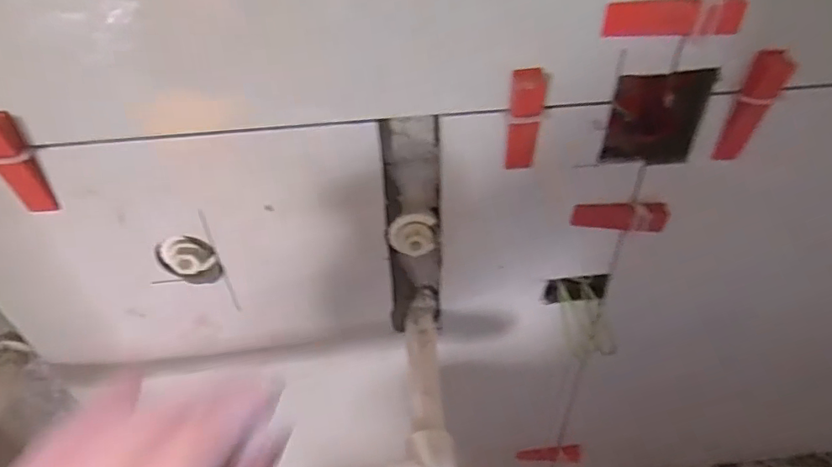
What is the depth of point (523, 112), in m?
0.34
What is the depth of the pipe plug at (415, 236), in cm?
40.4
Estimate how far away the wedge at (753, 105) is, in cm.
35.7
